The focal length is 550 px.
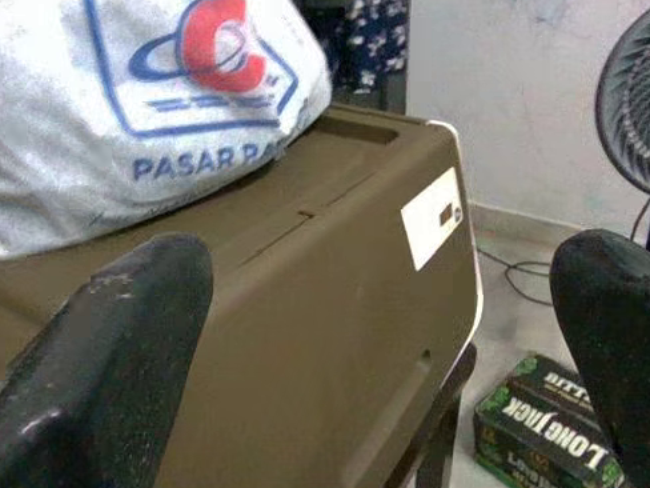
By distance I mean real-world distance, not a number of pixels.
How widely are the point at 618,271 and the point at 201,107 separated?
0.991 ft

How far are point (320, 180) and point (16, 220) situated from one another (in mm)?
192

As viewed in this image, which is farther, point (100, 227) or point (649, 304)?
point (100, 227)

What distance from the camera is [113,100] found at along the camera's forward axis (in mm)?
305

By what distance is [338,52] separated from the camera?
3.481 ft

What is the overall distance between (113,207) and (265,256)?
0.10 metres

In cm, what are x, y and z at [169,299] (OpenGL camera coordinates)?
(-2.3, -0.8, -8.1)

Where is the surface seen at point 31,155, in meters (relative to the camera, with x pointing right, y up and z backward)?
(-0.152, 0.046, -0.287)

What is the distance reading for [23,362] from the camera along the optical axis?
0.06 metres

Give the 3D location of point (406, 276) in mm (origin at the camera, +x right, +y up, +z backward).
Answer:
(58, -23, -384)

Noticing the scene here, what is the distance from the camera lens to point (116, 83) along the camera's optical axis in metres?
0.31

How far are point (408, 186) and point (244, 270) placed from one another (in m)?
0.16

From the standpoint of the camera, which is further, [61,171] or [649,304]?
[61,171]

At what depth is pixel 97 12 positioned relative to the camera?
0.30 meters

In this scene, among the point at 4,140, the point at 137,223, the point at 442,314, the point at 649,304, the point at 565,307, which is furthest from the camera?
the point at 442,314

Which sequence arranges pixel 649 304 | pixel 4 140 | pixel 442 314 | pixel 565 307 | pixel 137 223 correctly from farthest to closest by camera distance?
pixel 442 314 > pixel 137 223 > pixel 4 140 > pixel 565 307 > pixel 649 304

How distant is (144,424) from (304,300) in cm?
22.4

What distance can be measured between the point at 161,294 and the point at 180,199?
28.9cm

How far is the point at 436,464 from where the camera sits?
72.9 cm

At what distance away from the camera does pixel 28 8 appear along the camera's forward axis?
280 mm

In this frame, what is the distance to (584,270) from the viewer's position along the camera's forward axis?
8.8 cm

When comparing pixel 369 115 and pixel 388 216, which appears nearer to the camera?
pixel 388 216

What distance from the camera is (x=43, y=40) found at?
0.28 m
